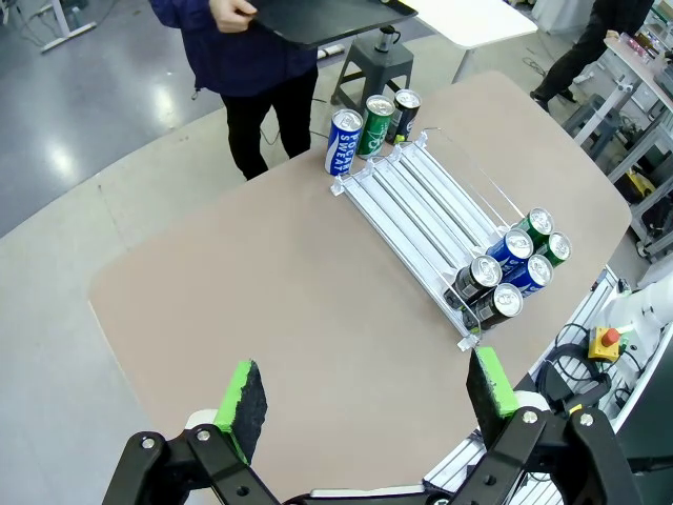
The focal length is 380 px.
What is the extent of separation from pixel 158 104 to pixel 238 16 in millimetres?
1536

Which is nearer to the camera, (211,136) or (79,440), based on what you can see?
(79,440)

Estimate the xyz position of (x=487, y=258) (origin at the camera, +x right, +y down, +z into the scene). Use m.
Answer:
(0.229, 0.002, 0.548)

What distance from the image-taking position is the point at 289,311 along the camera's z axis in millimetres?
601

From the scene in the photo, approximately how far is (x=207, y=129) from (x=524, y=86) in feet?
7.323

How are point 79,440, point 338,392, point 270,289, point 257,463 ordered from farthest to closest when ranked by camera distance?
point 79,440, point 270,289, point 338,392, point 257,463

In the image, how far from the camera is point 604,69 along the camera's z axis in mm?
2931

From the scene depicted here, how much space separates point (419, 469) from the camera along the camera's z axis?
0.527 metres

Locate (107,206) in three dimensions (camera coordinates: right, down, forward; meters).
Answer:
(-1.061, -0.234, 1.543)

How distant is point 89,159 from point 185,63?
84.1 centimetres

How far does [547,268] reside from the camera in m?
0.537

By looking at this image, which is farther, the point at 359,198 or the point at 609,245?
the point at 609,245

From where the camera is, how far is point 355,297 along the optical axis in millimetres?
628

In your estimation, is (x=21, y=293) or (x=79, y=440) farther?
(x=21, y=293)

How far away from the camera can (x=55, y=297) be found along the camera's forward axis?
133.4 cm

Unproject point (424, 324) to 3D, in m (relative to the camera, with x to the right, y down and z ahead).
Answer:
(0.148, 0.113, 0.625)

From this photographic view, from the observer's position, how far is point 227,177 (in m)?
1.695

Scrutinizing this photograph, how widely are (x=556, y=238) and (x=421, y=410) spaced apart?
362 millimetres

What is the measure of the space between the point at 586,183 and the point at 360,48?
1240 millimetres

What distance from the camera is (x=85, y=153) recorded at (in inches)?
64.81

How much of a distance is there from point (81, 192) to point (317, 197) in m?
1.500

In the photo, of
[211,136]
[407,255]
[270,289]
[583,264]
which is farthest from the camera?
[211,136]

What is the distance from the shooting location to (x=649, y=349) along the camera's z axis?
0.735 m
